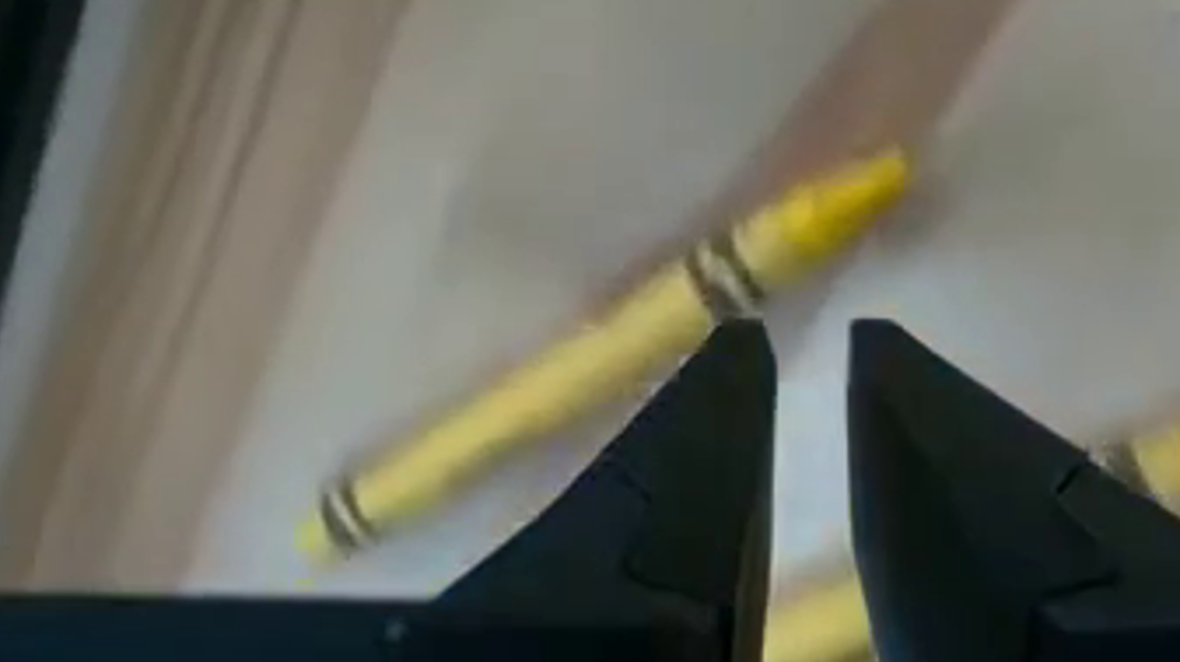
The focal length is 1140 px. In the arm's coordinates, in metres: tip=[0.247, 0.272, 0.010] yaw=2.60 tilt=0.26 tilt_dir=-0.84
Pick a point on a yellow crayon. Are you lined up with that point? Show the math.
Yellow crayon: at (758, 257)
Going straight down, the gripper lands at: (845, 310)
Offset right in the image ≈ -0.009 m
Offset up in the image ≈ 0.007 m
Image right, in the arm's axes = (cos(yaw), sin(yaw)) = (cos(2.60), sin(2.60)) = (-0.857, 0.516)
Image up, in the arm's axes = (-sin(yaw), cos(yaw)) = (-0.516, -0.857)
Move = offset right * image right + offset up * image up = -0.009 * (-0.857, 0.516) + 0.007 * (-0.516, -0.857) = (0.004, -0.011) m
Goal = tip + move = (0.247, 0.272) + (0.004, -0.011) = (0.251, 0.261) m
Length of the move = sqrt(0.004^2 + (-0.011)^2) = 0.012 m
Lined up (within 0.02 m)? 0.012 < 0.02, so yes
